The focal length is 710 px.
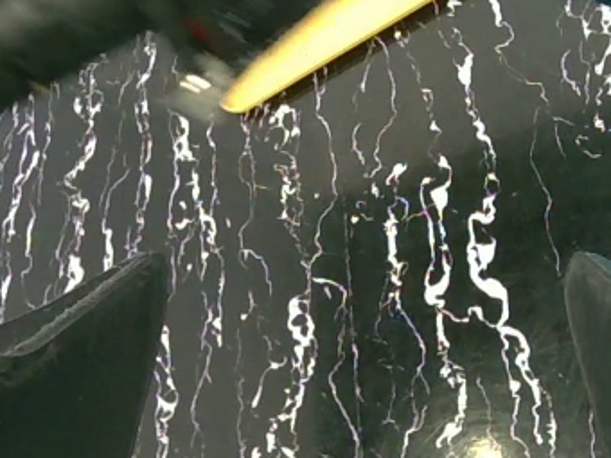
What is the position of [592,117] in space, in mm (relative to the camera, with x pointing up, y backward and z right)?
(82, -496, 211)

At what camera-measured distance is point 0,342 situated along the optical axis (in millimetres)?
100

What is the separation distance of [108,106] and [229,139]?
0.702 ft

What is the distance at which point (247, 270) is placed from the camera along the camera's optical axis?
65.5 cm

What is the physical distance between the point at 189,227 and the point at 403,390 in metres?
0.288

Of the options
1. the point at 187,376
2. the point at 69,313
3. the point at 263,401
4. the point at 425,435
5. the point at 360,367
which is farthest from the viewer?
the point at 187,376

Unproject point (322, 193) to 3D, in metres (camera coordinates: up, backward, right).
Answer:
(0.032, -0.627, 0.016)

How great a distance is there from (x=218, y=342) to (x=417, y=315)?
20.2cm

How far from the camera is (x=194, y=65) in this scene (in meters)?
0.294

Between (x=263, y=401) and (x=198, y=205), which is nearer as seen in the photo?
(x=263, y=401)

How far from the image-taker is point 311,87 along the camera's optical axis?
667 millimetres

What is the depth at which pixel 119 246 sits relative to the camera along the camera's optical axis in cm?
76.9

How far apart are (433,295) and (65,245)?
46.9cm

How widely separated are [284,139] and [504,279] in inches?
10.28

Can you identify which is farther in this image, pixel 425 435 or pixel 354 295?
pixel 354 295

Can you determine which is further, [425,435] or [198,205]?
[198,205]

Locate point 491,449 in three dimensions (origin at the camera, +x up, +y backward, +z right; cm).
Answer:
(-15.2, -48.4, 12.8)

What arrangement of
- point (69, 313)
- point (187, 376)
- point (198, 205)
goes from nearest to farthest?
point (69, 313), point (187, 376), point (198, 205)

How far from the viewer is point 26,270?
0.857 meters

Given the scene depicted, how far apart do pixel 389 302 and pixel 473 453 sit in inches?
5.11

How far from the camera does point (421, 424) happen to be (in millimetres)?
518

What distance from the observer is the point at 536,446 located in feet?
1.528

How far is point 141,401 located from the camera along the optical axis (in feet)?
0.459
